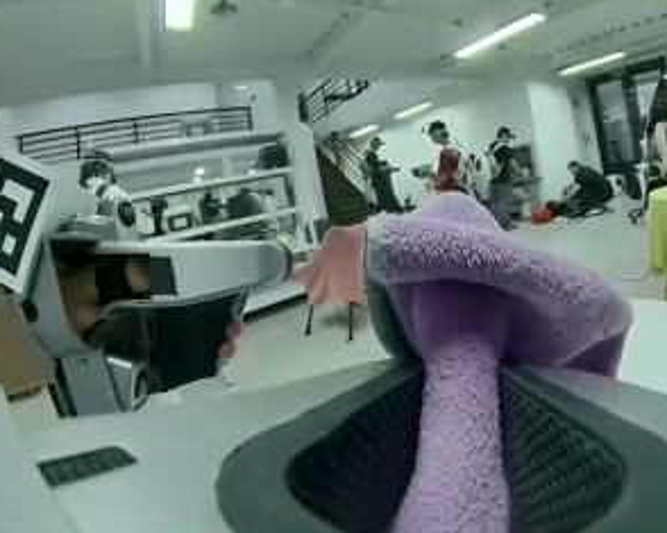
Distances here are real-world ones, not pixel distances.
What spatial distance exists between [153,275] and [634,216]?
485.7cm

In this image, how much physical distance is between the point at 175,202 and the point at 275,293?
4.372 ft

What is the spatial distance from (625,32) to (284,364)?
569.7cm

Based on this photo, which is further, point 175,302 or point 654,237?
point 654,237

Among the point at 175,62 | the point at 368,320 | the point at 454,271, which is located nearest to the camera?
the point at 454,271

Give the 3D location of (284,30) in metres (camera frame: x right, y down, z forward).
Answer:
(-0.682, -2.422, 3.225)

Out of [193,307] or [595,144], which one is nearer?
[193,307]

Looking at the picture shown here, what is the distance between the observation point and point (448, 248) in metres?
0.095

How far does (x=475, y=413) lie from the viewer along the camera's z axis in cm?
9.3

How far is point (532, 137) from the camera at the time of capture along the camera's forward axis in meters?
3.757

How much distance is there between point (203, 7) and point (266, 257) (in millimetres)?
3415

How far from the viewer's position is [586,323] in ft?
0.297

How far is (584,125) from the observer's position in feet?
12.185

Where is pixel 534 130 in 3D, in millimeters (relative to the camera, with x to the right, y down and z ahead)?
(2580, -1771, 3694)

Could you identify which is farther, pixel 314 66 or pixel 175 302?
pixel 314 66

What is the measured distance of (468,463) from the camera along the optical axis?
0.090 meters

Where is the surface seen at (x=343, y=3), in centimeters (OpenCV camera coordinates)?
(-7.6, -239.9, 266.4)

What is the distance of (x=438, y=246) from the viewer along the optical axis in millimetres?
96

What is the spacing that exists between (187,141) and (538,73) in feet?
14.371

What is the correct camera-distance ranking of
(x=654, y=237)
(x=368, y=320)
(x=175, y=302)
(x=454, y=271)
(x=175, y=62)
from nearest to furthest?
(x=454, y=271), (x=175, y=302), (x=654, y=237), (x=368, y=320), (x=175, y=62)

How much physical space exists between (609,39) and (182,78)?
18.331ft

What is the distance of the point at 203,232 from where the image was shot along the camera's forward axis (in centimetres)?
339.9

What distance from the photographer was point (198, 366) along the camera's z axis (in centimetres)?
24.0
